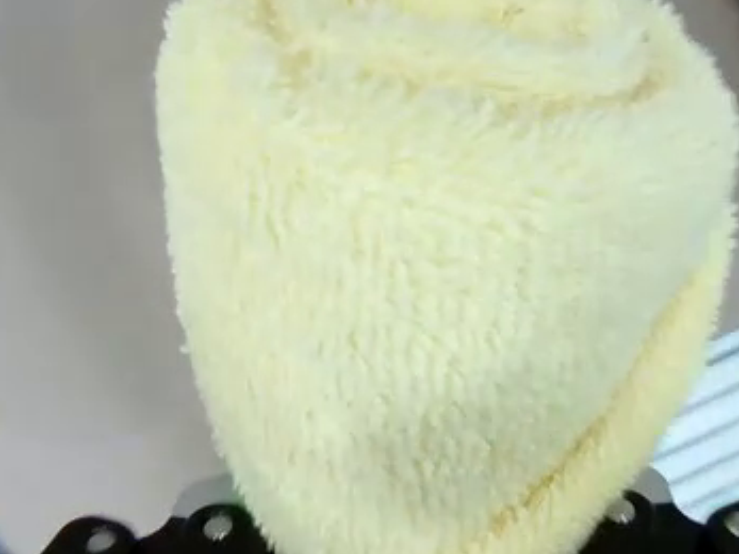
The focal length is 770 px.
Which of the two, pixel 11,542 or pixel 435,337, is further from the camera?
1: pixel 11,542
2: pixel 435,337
1
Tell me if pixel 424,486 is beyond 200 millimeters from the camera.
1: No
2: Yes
1
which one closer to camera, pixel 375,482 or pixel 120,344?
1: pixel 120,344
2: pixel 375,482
2
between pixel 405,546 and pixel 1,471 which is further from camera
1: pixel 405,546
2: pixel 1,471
2
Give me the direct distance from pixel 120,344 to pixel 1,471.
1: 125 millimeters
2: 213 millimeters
1
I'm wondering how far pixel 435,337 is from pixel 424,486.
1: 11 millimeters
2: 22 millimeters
2
